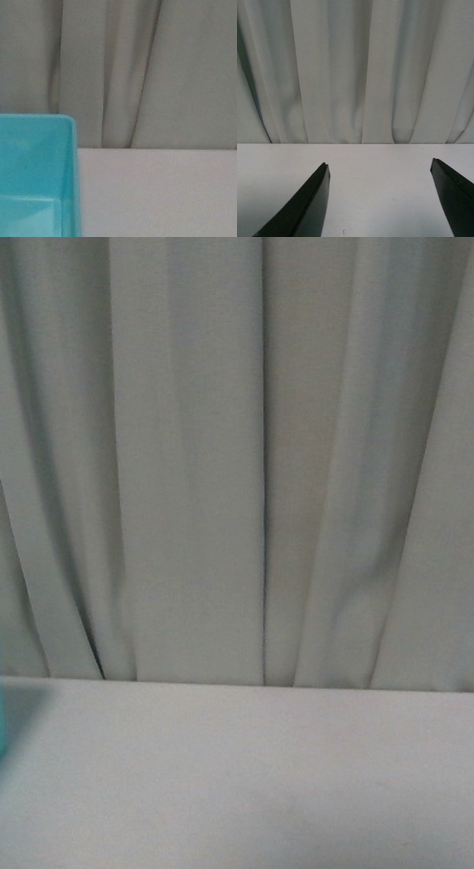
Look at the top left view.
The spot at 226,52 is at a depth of 475 mm.
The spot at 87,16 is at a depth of 416 mm.
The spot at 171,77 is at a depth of 485 mm.
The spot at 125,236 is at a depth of 435 mm.
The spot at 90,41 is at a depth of 434 mm.
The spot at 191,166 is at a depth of 546 mm.
